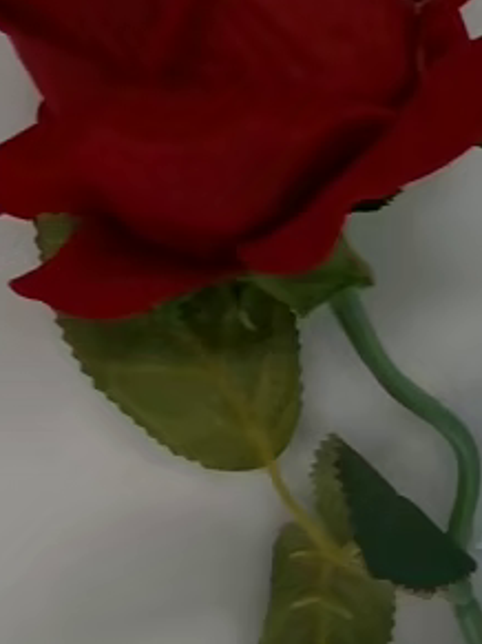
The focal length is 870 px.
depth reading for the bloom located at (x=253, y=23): 10.3 centimeters
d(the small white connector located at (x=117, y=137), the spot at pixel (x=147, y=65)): no small white connector in view
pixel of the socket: not in the image
